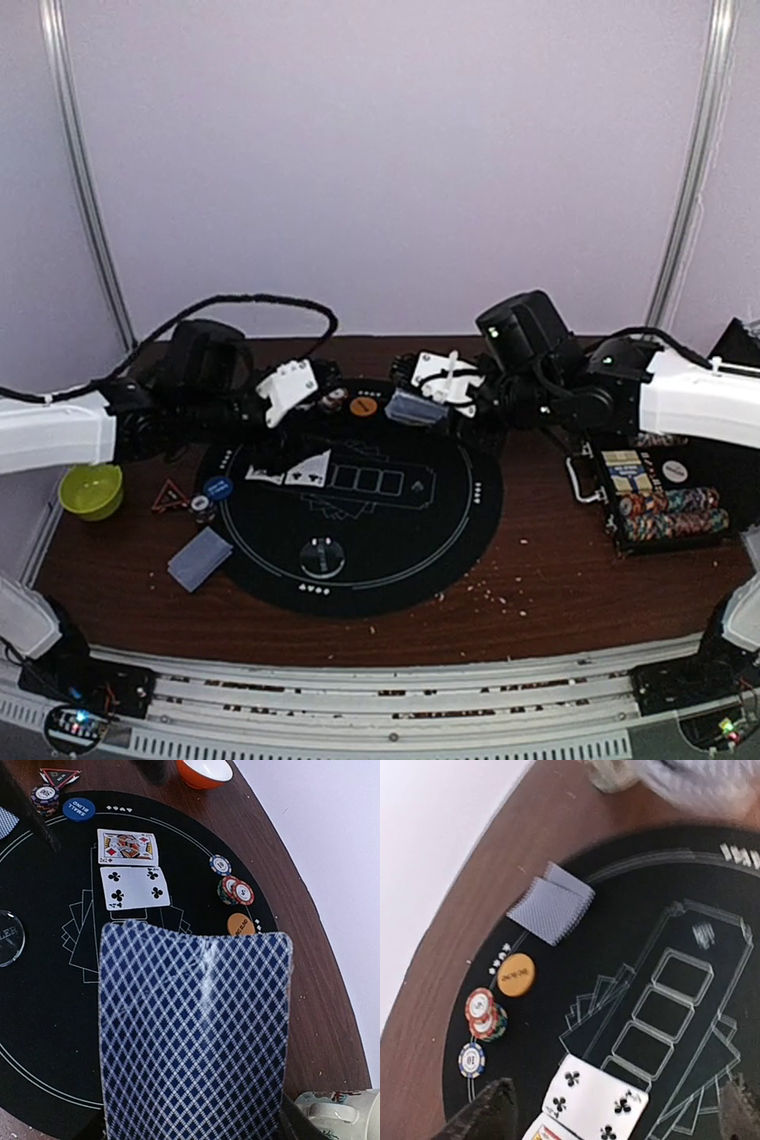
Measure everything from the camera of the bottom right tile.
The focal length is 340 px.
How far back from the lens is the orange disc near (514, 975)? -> Somewhere near 35.5 centimeters.
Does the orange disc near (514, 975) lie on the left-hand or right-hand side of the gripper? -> Looks like left.
